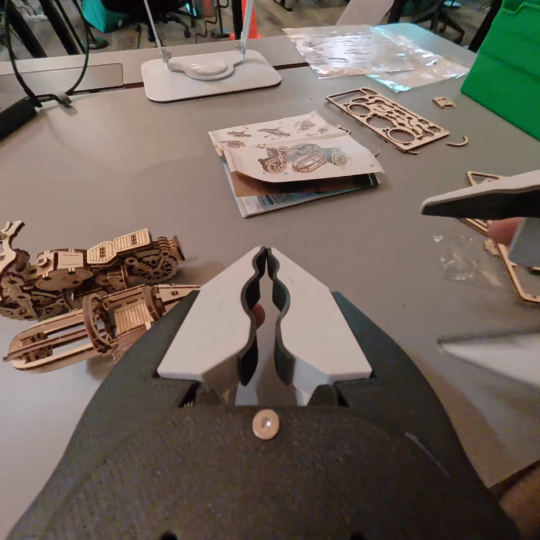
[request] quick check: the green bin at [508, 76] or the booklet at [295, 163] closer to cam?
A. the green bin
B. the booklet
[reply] B
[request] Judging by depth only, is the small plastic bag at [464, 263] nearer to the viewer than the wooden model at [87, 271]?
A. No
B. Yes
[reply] A
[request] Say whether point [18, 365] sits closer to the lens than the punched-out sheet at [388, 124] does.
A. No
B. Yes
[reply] B
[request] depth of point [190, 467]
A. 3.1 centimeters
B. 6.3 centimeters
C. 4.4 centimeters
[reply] C
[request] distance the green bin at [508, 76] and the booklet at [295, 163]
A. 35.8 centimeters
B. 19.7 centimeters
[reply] A
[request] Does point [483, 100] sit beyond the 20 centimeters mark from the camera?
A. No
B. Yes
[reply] B
